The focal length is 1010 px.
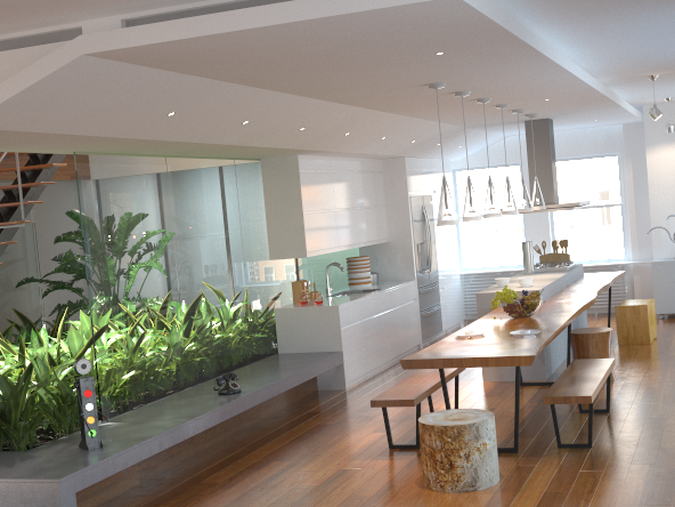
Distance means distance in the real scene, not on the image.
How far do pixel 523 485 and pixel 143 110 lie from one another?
10.3 feet

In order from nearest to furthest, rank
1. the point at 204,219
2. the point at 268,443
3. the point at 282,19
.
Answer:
the point at 282,19 → the point at 268,443 → the point at 204,219

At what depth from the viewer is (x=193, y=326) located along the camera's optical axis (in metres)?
8.42

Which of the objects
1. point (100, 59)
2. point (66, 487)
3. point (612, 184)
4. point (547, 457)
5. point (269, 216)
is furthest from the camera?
point (612, 184)

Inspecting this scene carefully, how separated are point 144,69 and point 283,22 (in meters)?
1.19

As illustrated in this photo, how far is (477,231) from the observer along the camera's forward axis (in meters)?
14.4

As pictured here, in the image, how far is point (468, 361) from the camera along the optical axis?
21.0ft

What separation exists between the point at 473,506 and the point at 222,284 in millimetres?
3950

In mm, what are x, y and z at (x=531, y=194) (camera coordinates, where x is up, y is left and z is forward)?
(660, -2187, 11294)

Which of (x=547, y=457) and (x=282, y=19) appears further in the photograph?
(x=547, y=457)

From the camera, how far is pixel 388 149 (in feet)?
35.4

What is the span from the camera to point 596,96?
29.6 feet

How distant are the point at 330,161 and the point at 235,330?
7.40 feet

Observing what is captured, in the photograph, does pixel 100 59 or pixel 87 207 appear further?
pixel 87 207

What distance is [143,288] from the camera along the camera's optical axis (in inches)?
305

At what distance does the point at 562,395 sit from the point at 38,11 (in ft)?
12.9

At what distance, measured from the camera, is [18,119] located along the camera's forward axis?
5.27 m

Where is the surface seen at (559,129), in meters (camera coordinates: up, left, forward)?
(1.65, -2.96, 13.38)

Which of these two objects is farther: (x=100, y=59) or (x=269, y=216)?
(x=269, y=216)

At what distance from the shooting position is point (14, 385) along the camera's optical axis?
270 inches

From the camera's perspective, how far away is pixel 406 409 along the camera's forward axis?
8442 millimetres

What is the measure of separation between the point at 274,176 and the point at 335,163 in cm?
101

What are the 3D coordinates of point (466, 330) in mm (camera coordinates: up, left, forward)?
(-591, -994, 7723)
